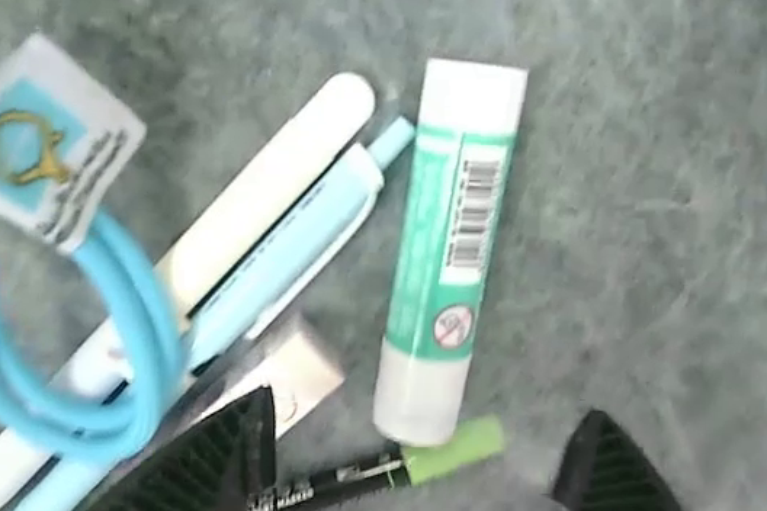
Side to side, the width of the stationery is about 0.020 metres.
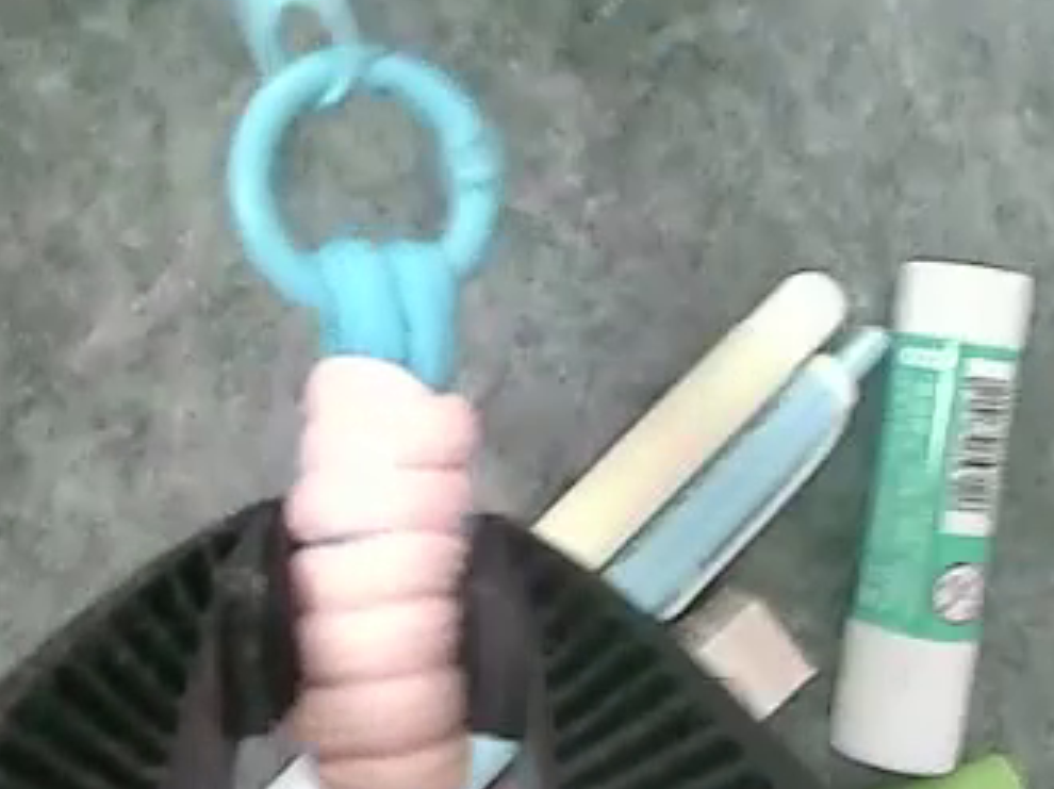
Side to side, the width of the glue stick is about 0.020 metres.
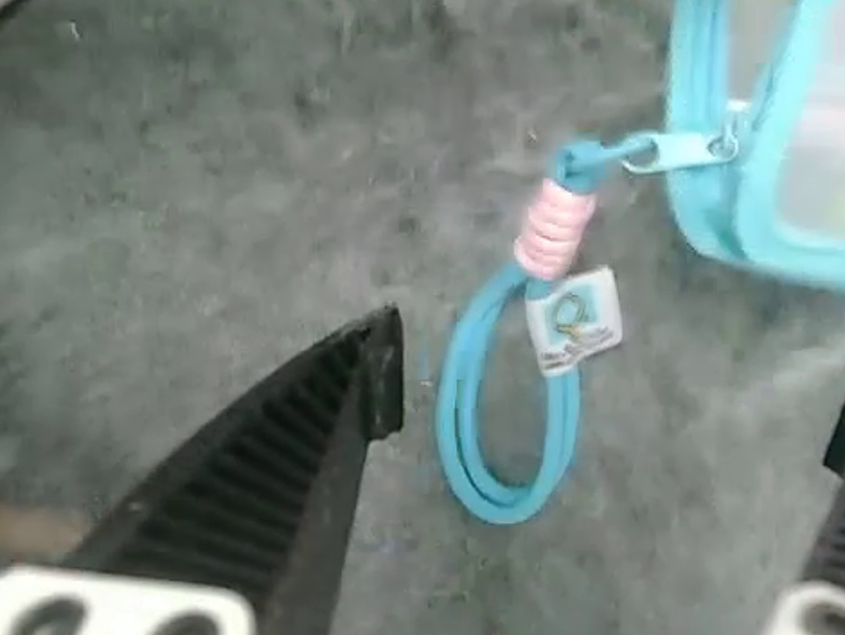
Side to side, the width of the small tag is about 0.031 metres.
